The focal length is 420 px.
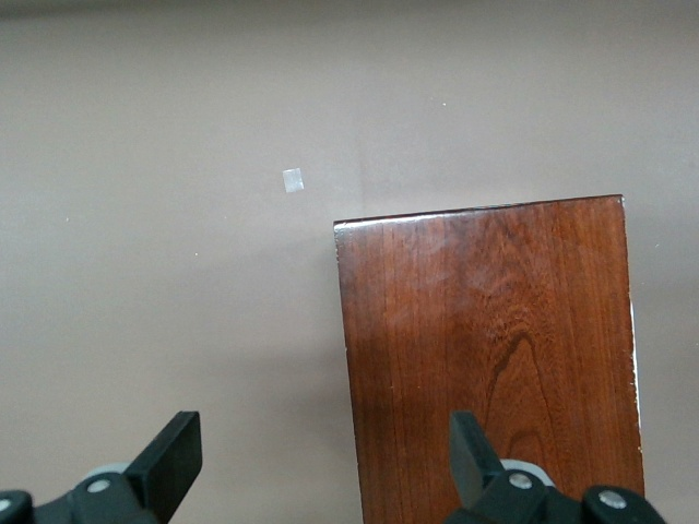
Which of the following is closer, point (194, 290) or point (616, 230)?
point (616, 230)

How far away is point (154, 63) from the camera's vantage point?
0.565 metres

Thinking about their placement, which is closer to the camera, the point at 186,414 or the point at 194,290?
the point at 186,414

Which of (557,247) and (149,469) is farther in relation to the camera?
(557,247)

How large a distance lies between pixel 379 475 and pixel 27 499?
322 mm

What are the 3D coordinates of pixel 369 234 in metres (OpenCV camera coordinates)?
(0.015, -0.028, 0.370)

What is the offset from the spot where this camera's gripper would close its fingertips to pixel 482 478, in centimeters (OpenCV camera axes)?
(4.5, -0.5, -5.1)

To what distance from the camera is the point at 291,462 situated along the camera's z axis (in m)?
0.587

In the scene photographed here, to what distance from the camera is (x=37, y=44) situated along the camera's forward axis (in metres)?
0.563

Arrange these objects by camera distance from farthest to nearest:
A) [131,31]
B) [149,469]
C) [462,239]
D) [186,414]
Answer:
[131,31], [462,239], [186,414], [149,469]

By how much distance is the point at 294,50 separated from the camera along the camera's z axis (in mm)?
566

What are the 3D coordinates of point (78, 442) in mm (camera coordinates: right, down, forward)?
(-384, 246, 585)

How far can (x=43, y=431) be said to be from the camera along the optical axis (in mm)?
584

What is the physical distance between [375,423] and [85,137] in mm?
532

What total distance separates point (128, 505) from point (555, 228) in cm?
36.8

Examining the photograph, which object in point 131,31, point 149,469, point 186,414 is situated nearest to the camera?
point 149,469

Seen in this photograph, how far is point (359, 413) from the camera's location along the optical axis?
0.375 meters

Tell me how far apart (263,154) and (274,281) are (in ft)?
0.565

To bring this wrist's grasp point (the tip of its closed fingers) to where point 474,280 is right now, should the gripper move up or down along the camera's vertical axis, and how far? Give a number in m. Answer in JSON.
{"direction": "up", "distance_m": 0.051}

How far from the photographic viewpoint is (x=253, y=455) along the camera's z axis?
1.925ft

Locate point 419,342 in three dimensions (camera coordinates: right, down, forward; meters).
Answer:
(0.059, 0.066, 0.373)

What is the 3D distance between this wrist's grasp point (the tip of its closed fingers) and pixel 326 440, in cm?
45.9

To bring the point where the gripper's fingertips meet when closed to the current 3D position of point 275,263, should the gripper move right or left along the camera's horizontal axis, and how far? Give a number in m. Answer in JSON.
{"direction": "left", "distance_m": 0.095}

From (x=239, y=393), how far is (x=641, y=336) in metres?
0.563

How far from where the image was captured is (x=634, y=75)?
22.49 inches

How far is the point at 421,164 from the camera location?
1.887ft

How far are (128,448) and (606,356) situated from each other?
60.5cm
